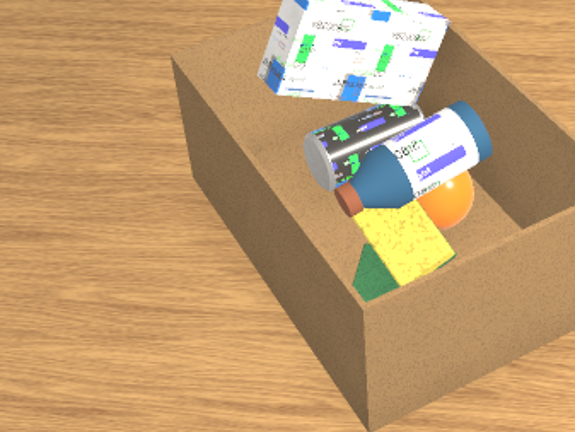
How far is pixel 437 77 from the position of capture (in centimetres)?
119.5

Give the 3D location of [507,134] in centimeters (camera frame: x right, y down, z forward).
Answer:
(21.4, -7.9, 110.5)

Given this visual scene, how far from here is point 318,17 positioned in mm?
1045

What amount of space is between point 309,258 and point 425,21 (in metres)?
0.294

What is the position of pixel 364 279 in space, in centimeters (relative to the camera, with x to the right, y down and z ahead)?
(7.3, 6.0, 108.2)

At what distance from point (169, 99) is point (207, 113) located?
10.67 inches

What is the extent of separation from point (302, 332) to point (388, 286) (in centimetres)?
9.1

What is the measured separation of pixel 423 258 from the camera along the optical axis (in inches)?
41.03

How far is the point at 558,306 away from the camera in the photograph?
1.026 m

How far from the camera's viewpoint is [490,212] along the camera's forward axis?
46.30 inches

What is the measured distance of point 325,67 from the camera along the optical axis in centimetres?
108.2

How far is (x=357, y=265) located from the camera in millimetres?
1140

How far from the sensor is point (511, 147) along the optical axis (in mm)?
1109
